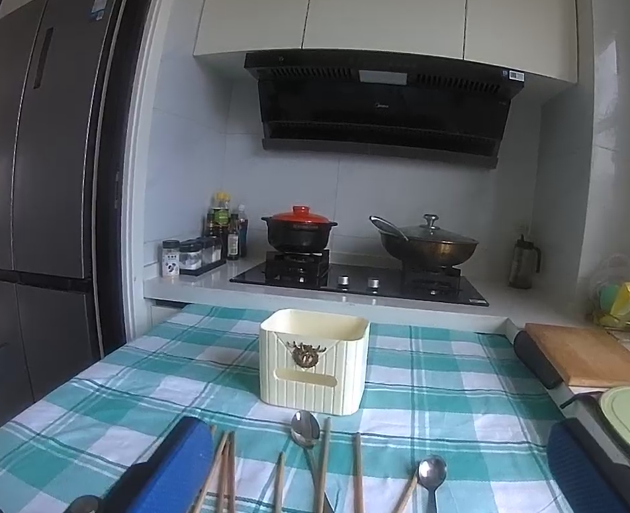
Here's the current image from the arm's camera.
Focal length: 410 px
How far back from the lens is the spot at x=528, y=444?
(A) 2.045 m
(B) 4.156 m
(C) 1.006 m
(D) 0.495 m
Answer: (D) 0.495 m
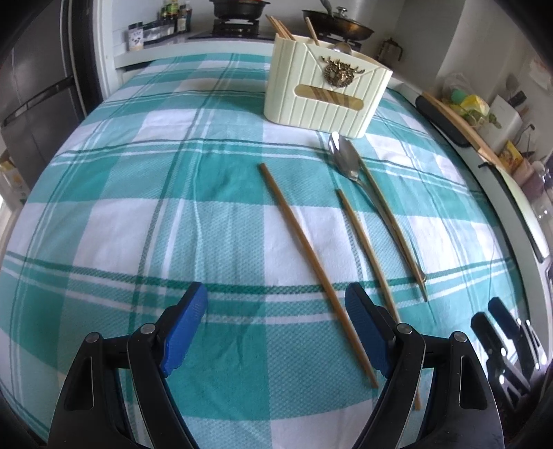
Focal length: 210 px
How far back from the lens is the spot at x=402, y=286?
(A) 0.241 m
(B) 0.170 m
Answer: (B) 0.170 m
